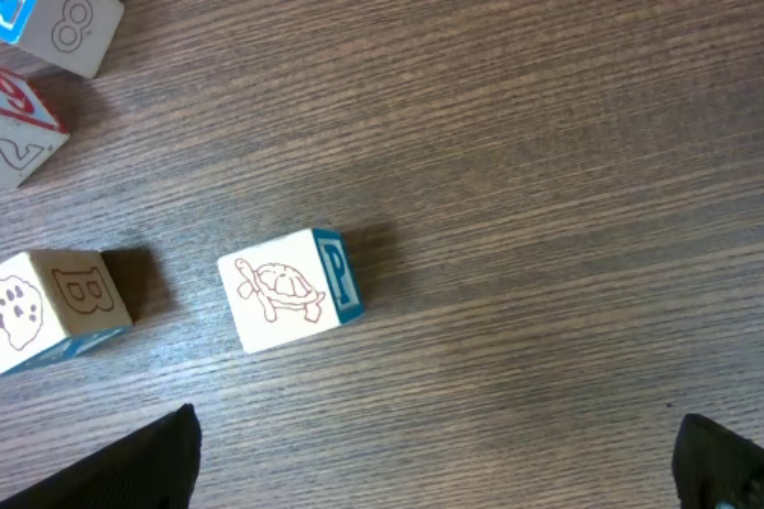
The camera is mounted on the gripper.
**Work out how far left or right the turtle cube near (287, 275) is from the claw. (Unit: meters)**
0.04 meters to the left, more or less.

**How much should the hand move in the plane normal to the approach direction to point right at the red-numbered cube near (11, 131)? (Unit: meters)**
The gripper should go 0.14 meters to the left and 0.04 meters up.

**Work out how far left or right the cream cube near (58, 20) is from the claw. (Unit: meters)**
0.12 meters to the left, more or less.

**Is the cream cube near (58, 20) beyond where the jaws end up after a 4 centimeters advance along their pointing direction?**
Yep

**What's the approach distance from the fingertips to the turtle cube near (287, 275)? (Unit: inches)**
It's 2 inches.

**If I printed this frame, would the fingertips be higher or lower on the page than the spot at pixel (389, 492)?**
In the frame, the fingertips appear higher than the spot at pixel (389, 492).

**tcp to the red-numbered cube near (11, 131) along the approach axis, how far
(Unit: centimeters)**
Around 9 centimeters to go.

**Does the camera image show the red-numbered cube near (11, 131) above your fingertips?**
Yep.

